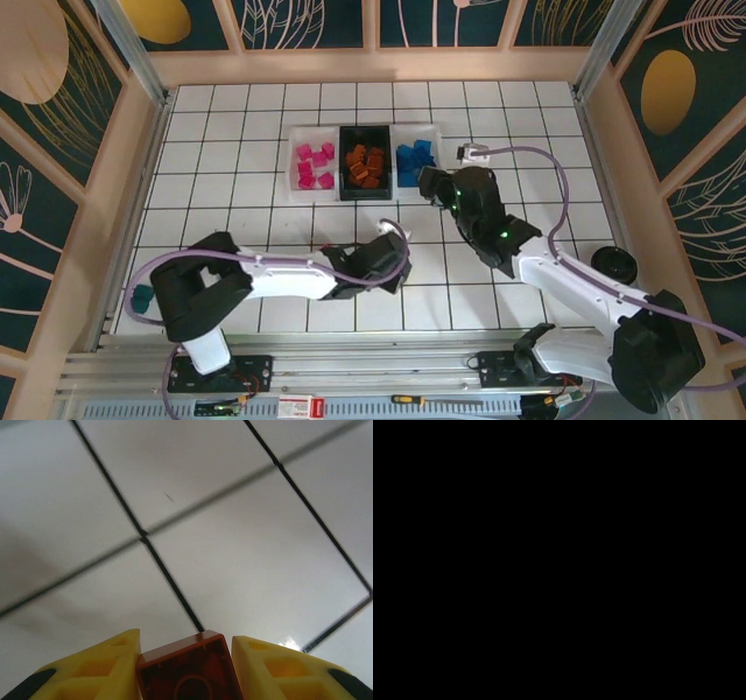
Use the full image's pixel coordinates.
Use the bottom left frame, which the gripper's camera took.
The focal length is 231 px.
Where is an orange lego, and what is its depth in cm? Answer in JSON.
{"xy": [189, 671], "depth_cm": 7.7}
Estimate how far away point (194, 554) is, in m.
0.13
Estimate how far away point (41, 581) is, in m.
0.12
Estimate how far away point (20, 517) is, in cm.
12.3
